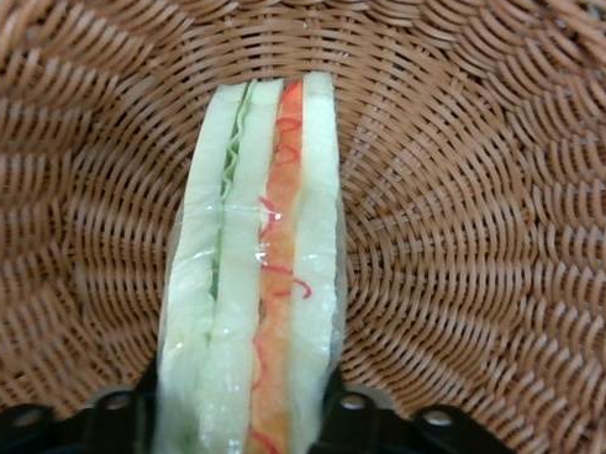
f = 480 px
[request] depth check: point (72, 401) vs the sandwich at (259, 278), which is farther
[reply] Point (72, 401).
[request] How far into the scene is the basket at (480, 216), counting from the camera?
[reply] Roughly 21.5cm.
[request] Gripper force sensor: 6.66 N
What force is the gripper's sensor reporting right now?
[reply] The gripper force sensor reads 6.66 N.
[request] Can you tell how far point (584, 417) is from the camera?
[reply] Roughly 20.0cm.
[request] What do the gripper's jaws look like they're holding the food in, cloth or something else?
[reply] The food seems to be wrapped in clear plastic.
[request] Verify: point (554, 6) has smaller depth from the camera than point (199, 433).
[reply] No.
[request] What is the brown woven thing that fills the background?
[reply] It is a wicker basket.
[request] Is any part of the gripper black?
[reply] Yes, it is.
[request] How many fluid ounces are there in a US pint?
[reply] 16 fluid ounces
